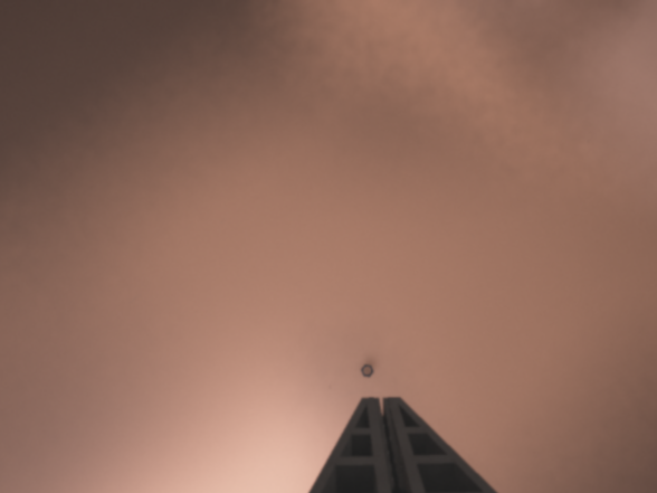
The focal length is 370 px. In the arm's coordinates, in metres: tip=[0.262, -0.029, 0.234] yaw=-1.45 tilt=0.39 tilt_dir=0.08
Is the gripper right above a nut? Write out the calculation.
Nut: pixel (370, 372)
Going straight down, the gripper lands at: (354, 366)
Offset right in the image ≈ 0.014 m
Offset up in the image ≈ -0.005 m
Image right, in the arm's axes = (cos(yaw), sin(yaw)) = (cos(-1.45), sin(-1.45)) = (0.121, -0.993)
Image up, in the arm's axes = (-sin(yaw), cos(yaw)) = (0.993, 0.121)
Move = offset right × image right + offset up × image up = 0.014 × (0.121, -0.993) + (-0.005) × (0.993, 0.121) = (-0.003, -0.015) m
Target = tip + move = (0.262, -0.029) + (-0.003, -0.015) = (0.259, -0.044) m
Distance to move = √((-0.003)² + (-0.015)²) = 0.015 m
Lined up (within 0.02 m)? 0.015 < 0.02, so yes
